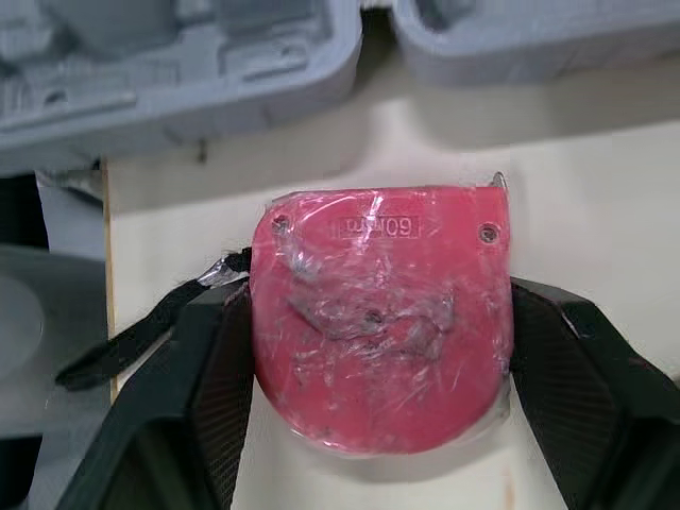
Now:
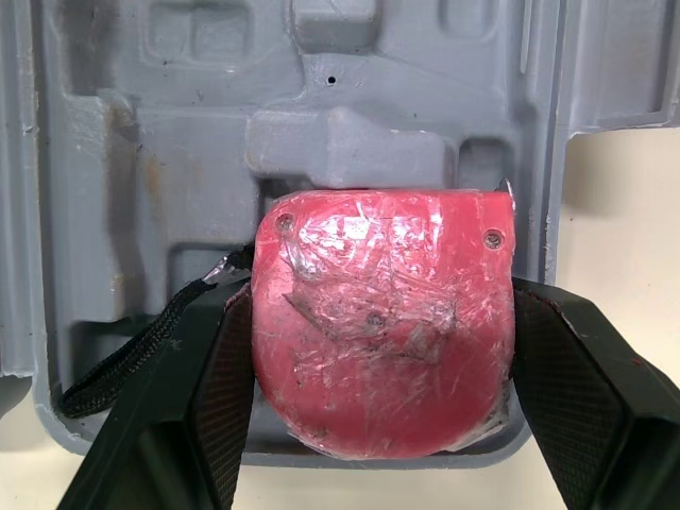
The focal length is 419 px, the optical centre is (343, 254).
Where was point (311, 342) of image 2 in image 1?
moved
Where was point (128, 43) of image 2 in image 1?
out of view
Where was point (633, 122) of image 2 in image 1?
out of view
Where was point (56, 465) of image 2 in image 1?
[405, 155]
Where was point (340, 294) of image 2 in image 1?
moved
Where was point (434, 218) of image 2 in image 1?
moved
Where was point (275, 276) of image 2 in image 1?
moved
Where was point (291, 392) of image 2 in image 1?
moved
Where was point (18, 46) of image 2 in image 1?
out of view
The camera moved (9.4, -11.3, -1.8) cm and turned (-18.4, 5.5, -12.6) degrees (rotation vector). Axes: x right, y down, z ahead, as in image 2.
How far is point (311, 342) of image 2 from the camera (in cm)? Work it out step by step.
Same point in image 1: it moved, so can't triangulate
Depth: about 8.3 cm
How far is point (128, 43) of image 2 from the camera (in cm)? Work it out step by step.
Same point in image 1: out of view, so can't triangulate
Depth: about 9.9 cm
